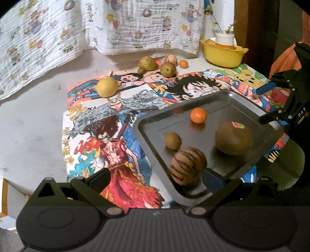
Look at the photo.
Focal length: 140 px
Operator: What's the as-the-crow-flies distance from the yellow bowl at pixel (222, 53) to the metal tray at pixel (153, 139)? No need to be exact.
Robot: 463 mm
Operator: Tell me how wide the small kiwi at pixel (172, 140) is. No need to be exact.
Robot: 31 mm
